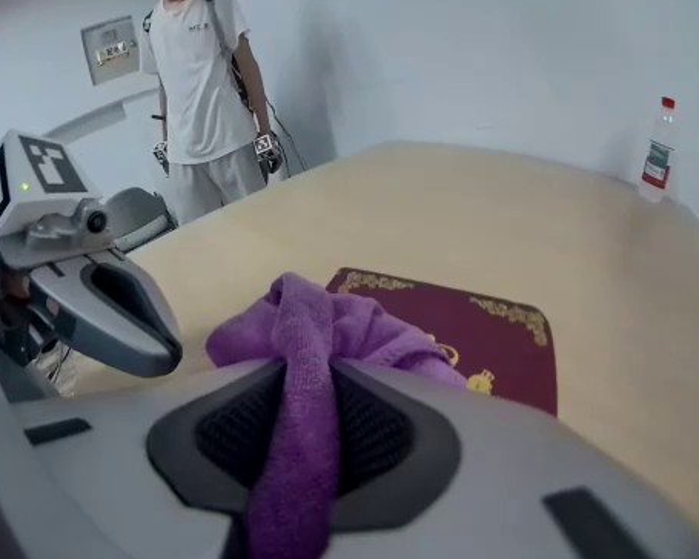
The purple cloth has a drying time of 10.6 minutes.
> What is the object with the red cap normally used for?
It is a bottle, normally used for holding a drink such as water.
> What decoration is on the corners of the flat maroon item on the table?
Its corners have ornate gold scroll-like patterns.
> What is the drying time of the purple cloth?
The purple cloth has a drying time of 10.6 minutes.
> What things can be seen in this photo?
There is a purple cloth held in a gripper, a dark red rectangular item with gold decoration, a table, a plastic bottle, a second gripper, a chair and a person standing.
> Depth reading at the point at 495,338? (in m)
0.129
